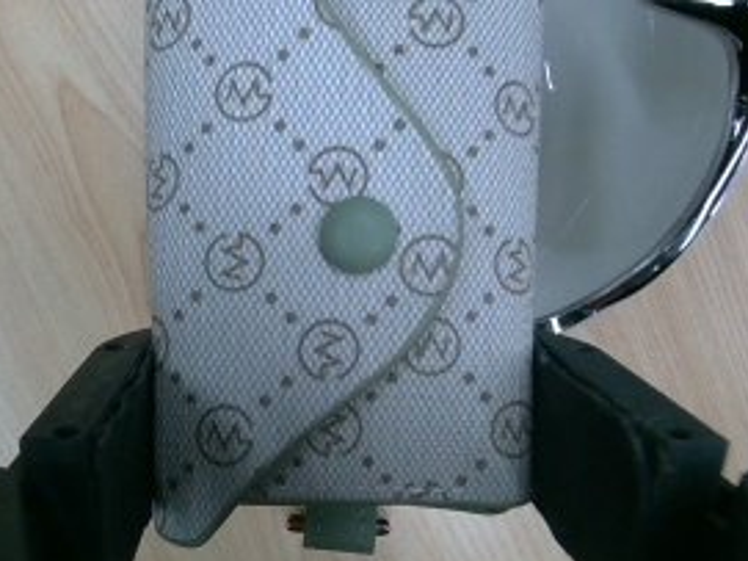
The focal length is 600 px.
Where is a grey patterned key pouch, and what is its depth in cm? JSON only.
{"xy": [343, 109], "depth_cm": 8.1}
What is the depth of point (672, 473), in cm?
6.5
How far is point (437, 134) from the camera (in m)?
0.082
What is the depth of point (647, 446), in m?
0.067
